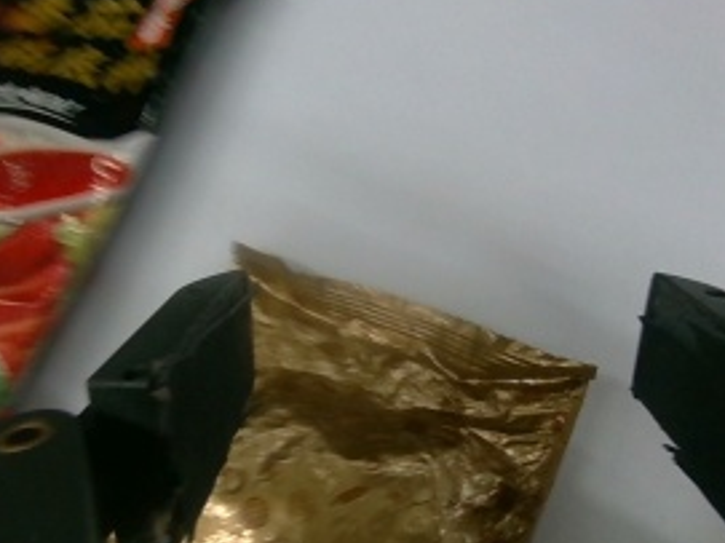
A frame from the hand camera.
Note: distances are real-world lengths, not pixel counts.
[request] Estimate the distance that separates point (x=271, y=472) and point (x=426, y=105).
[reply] 12.8 centimetres
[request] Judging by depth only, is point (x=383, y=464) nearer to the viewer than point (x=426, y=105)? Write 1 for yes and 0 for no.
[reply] 1
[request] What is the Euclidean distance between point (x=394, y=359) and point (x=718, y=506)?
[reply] 7.3 centimetres
